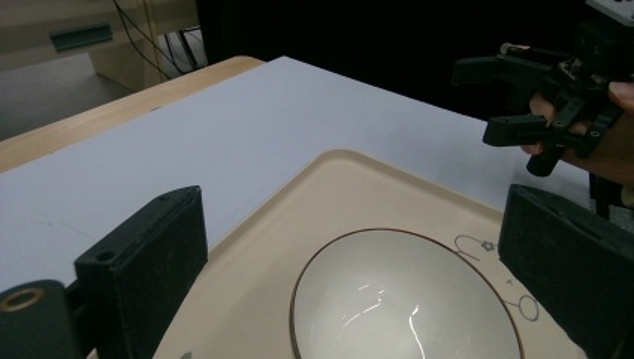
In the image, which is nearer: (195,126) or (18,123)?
(195,126)

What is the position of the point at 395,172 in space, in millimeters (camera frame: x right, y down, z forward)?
(83, -8, 347)

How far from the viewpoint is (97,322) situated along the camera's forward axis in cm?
5.7

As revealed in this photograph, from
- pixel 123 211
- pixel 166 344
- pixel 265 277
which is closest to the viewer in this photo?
pixel 166 344

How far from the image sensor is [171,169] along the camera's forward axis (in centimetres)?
33.1

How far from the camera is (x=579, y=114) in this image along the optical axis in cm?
24.8

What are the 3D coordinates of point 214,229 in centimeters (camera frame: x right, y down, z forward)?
(-8.8, 4.3, 27.8)

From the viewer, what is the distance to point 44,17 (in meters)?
1.087

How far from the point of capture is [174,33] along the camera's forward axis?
166.3 centimetres

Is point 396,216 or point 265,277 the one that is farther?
point 396,216

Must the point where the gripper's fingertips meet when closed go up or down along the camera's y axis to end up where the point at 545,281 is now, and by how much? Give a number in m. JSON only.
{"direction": "down", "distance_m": 0.017}

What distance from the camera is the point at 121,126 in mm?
380

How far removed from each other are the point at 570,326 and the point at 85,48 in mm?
1575

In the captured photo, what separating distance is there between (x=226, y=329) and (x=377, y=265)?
0.108 metres

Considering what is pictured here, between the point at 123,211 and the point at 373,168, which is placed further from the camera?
the point at 373,168

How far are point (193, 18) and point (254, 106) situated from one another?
4.438 feet

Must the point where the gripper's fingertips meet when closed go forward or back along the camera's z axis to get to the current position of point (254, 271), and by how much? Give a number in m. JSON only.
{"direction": "forward", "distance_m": 0.135}

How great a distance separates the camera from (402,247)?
206 mm

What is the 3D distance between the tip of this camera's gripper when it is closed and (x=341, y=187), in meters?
0.219

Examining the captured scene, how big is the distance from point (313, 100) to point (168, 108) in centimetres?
19.7

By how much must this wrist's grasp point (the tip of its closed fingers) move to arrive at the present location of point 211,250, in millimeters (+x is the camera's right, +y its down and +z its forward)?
(-90, 46, 132)

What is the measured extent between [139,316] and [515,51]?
363 mm

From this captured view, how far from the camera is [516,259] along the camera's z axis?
8.8 centimetres

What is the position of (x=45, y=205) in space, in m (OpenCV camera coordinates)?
(-0.237, 0.023, 0.281)

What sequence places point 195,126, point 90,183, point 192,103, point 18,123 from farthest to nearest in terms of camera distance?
point 18,123
point 192,103
point 195,126
point 90,183

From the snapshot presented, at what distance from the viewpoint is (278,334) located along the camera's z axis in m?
0.214

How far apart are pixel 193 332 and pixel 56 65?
2.195 metres
